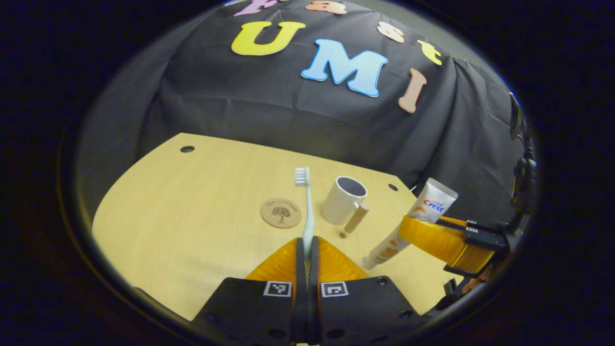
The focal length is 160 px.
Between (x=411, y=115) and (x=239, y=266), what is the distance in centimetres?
105.2

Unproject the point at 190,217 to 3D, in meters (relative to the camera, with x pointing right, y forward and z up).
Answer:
(-0.242, 0.241, -0.095)

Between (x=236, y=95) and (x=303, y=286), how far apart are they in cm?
83.1

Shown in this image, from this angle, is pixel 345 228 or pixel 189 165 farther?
pixel 189 165

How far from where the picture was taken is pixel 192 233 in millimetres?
213

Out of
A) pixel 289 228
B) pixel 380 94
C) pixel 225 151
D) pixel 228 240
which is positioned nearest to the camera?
pixel 228 240

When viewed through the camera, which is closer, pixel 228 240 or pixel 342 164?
pixel 228 240

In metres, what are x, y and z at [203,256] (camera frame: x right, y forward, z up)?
(-0.178, 0.184, -0.154)

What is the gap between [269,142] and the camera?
2.537ft

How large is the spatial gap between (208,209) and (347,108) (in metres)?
0.762

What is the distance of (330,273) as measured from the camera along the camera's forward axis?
83 millimetres

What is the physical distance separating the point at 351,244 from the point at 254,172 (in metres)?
0.362

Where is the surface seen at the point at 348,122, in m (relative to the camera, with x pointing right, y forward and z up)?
(0.215, 0.736, 0.328)

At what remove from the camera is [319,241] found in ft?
0.451

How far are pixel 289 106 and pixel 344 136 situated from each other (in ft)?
1.108

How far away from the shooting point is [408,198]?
623mm

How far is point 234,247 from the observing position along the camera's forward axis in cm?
22.9

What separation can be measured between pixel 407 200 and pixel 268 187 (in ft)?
2.022

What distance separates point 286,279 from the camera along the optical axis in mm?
75

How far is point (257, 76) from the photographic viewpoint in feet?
1.848

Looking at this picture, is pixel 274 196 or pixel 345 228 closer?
pixel 345 228

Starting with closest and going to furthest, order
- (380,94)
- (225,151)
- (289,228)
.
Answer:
1. (289,228)
2. (225,151)
3. (380,94)

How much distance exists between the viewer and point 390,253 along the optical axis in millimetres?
195
